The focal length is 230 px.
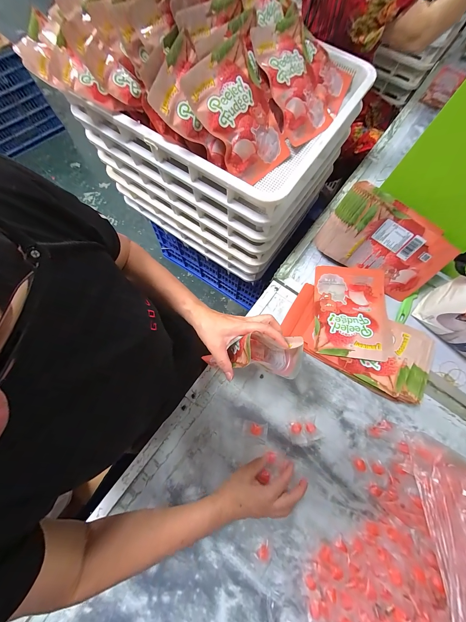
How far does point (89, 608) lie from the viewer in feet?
1.293

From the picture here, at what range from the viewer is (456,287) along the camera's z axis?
478mm

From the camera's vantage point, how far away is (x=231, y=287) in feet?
3.714

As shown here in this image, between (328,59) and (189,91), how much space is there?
0.407 metres

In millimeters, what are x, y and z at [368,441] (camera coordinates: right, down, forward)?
(294, 280, 493)

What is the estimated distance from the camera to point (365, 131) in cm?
79.8

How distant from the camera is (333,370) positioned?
1.750 ft

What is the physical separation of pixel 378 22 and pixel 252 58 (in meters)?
0.414

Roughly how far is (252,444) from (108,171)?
90.5 cm

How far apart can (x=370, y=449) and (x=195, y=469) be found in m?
0.372

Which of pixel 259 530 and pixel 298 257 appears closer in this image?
pixel 259 530

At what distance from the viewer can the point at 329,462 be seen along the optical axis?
47.8 centimetres

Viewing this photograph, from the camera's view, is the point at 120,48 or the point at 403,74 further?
the point at 403,74

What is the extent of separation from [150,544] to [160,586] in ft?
0.495

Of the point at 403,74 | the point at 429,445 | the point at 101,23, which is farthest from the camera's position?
the point at 403,74

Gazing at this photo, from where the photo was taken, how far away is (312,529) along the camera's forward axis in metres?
0.437

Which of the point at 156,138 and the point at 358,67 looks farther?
the point at 358,67

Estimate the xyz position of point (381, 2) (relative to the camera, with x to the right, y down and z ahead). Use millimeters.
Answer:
(352, -730, 531)

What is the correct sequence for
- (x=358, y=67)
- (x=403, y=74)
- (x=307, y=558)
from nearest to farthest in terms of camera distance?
(x=307, y=558) < (x=358, y=67) < (x=403, y=74)

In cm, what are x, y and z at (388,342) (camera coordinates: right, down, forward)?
(34.4, 7.0, 50.3)

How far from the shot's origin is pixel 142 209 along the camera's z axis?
83.3 cm

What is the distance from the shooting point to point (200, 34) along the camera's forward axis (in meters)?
0.412

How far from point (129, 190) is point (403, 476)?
1066 mm
